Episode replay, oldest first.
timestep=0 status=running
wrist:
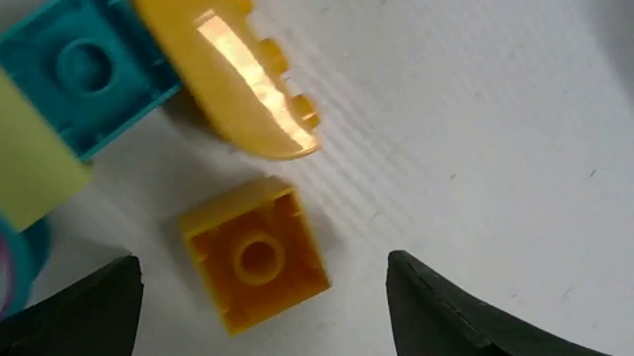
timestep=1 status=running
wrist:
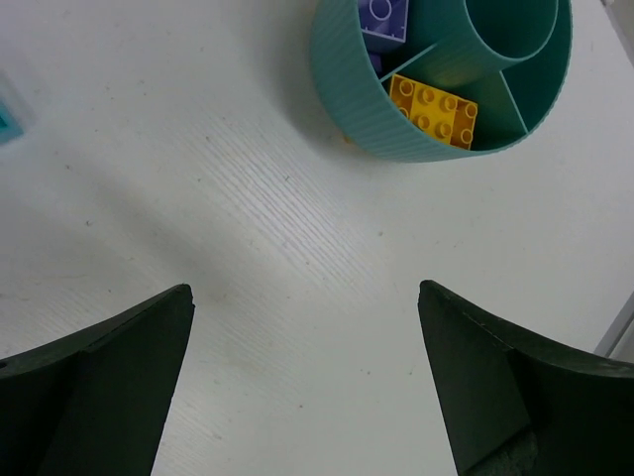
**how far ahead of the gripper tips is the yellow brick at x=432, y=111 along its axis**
12.8cm

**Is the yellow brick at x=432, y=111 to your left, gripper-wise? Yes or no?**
no

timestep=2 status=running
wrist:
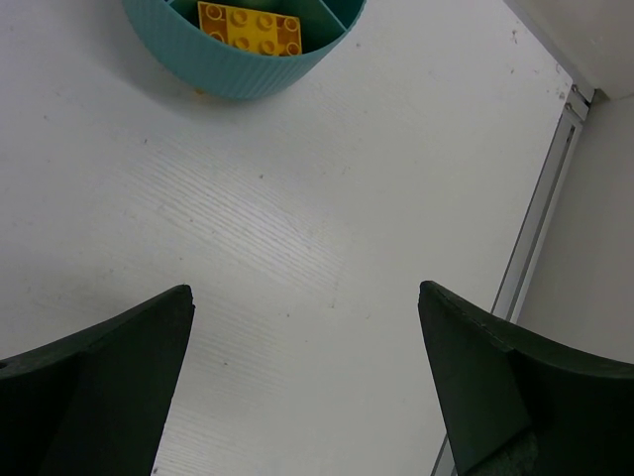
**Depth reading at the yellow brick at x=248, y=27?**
23.4cm

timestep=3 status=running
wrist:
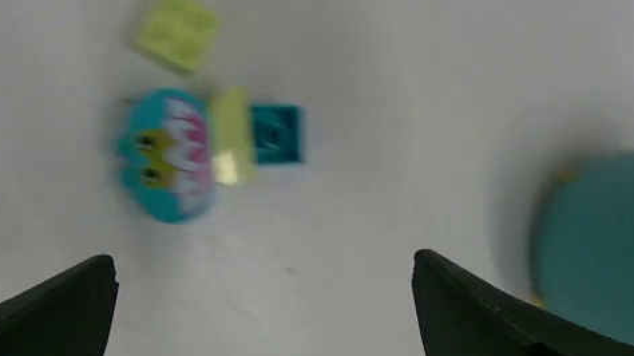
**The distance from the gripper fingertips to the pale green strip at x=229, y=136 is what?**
12.1cm

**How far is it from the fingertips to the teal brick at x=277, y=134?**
14.2cm

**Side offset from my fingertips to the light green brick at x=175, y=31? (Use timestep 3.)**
left 4.6cm

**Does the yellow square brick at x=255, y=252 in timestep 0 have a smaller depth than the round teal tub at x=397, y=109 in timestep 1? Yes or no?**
yes

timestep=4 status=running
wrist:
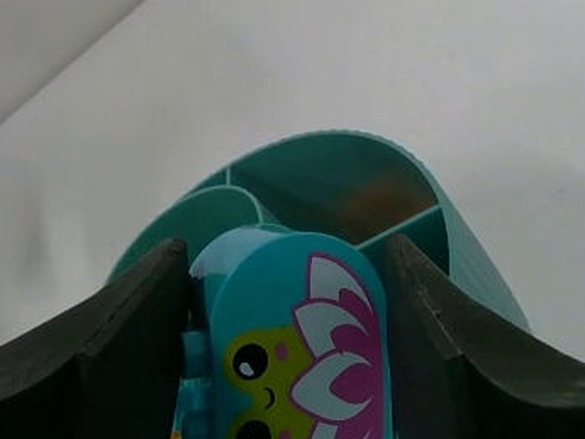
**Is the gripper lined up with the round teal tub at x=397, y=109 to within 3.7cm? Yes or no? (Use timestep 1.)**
no

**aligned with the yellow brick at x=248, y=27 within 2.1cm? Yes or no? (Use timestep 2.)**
no

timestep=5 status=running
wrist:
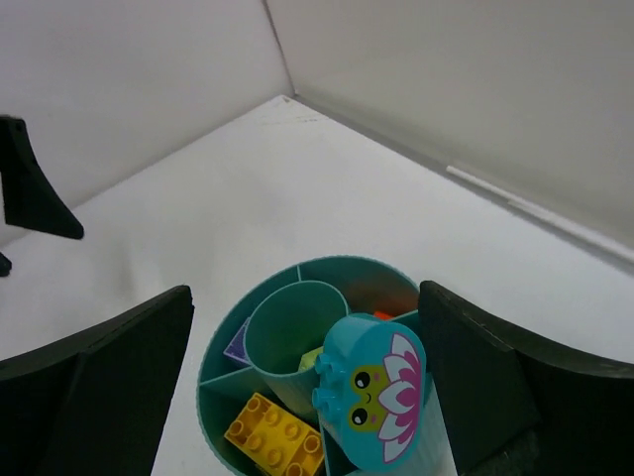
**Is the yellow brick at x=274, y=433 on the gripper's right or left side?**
left

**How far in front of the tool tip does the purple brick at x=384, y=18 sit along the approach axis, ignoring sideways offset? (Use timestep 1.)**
14.3cm

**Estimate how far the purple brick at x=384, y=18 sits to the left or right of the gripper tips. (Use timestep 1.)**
right 4.1cm

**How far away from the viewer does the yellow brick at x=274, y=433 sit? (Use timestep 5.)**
22.2cm

